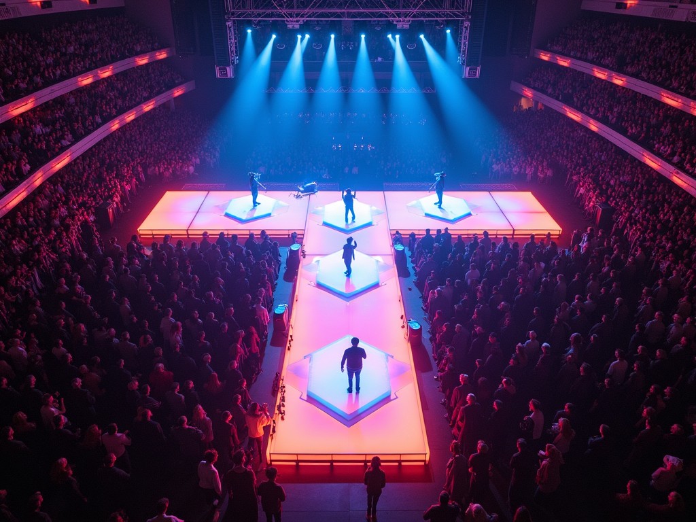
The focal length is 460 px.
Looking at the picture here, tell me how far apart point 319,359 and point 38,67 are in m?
13.2

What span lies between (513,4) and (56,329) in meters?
23.7

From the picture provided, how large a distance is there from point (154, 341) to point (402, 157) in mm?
14825

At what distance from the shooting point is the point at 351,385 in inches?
338

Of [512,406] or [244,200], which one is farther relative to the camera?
[244,200]

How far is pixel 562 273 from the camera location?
10.8 meters

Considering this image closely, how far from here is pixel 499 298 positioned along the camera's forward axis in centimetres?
959

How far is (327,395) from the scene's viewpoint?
864 cm

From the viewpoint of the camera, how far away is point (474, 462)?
240 inches

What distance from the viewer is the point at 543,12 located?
23.2 meters

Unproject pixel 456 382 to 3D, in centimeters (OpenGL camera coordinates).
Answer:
(187, -209, -800)

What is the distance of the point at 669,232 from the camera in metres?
12.6

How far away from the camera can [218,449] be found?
735cm

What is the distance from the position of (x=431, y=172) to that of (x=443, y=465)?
15.2m

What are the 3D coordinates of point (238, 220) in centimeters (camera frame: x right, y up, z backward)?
(-383, 141, -1622)

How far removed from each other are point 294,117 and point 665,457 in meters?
23.5

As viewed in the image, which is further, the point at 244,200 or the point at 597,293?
the point at 244,200

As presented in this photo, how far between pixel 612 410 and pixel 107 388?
8.14 metres

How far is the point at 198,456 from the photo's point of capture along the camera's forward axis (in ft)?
21.9

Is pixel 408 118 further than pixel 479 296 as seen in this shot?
Yes

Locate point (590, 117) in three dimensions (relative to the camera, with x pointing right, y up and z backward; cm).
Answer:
(941, 554, -1798)

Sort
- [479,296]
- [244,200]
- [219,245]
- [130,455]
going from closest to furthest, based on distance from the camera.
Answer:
[130,455] → [479,296] → [219,245] → [244,200]

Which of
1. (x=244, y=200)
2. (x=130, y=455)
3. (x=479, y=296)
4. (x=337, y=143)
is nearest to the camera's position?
(x=130, y=455)
